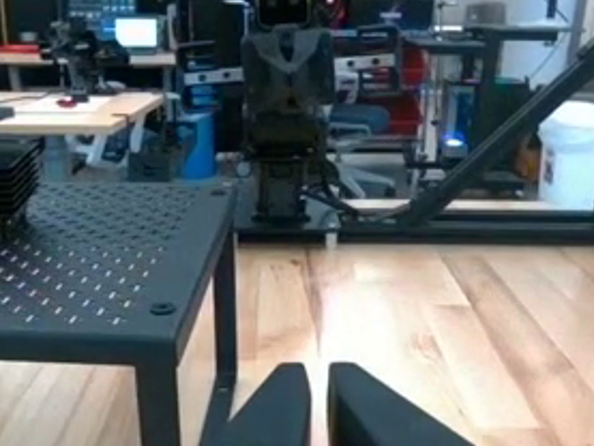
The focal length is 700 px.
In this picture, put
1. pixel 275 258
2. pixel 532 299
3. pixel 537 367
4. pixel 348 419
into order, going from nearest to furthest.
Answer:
pixel 348 419 < pixel 537 367 < pixel 532 299 < pixel 275 258

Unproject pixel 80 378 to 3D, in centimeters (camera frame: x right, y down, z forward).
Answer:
(-15.3, 10.9, 47.4)

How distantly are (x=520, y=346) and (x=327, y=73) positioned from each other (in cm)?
27.6

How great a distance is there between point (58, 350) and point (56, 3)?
353.7cm

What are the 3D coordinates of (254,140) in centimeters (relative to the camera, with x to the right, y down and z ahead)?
(-4.6, -8.5, 72.9)

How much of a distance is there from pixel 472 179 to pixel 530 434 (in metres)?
0.385

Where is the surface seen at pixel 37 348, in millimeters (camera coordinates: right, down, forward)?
(-91, 44, 236)

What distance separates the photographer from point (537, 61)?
3.629m

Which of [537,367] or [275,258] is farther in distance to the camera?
[275,258]

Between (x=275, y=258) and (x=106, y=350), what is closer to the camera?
(x=106, y=350)

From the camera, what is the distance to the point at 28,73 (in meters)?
3.211

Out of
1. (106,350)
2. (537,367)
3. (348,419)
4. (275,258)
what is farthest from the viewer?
(275,258)

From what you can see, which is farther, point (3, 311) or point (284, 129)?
point (284, 129)

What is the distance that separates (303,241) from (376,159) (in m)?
2.674

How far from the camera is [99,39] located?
9.783 feet

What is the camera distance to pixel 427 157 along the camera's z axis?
3.666m

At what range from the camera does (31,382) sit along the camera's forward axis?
465 millimetres

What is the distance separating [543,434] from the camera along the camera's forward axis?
1.401 ft

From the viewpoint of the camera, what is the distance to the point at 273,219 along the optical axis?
76.4 cm

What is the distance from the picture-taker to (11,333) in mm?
237

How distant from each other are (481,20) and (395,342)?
3.488m

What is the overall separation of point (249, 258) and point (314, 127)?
0.149 m

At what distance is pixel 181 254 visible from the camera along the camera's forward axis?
0.321 m
